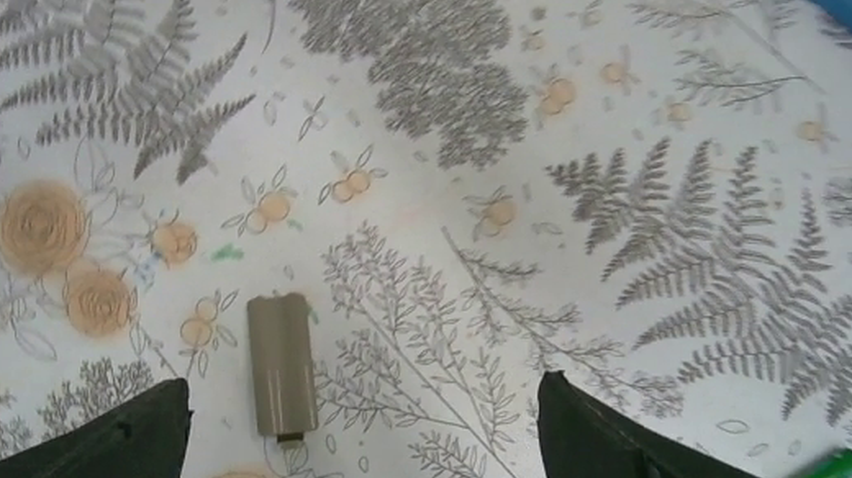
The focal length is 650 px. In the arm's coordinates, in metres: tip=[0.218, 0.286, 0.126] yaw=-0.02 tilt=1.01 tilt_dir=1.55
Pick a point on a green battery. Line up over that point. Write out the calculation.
Green battery: pixel (844, 464)
Spot straight below the gripper: (367, 398)
Offset right in the image ≈ 0.188 m
Offset up in the image ≈ -0.026 m
Image right, in the arm's axes = (cos(yaw), sin(yaw)) = (cos(-0.02), sin(-0.02)) = (1.000, -0.020)
Image up, in the arm's axes = (-sin(yaw), cos(yaw)) = (0.020, 1.000)
Move = offset right * image right + offset up * image up = 0.188 * (1.000, -0.020) + (-0.026) * (0.020, 1.000) = (0.187, -0.030) m
Target = tip + move = (0.218, 0.286) + (0.187, -0.030) = (0.405, 0.256) m
Distance to move = sqrt(0.187^2 + (-0.030)^2) = 0.189 m
Already lined up (within 0.02 m)? 0.189 >= 0.02, so no
